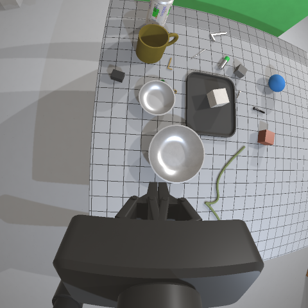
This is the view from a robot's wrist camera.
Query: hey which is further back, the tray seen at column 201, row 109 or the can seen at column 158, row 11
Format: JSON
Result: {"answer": "tray"}
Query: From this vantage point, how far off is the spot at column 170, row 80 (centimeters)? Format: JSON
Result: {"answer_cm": 49.4}
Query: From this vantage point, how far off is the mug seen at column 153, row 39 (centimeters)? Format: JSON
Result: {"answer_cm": 47.2}
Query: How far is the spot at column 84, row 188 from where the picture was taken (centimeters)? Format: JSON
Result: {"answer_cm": 125.3}
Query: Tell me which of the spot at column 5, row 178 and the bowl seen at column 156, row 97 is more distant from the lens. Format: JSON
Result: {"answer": "spot at column 5, row 178"}
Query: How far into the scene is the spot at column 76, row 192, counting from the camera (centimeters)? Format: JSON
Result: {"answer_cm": 124.2}
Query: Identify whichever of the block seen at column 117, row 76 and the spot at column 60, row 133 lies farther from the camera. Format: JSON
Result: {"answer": "spot at column 60, row 133"}
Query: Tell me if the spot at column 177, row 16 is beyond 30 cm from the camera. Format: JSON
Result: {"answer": true}
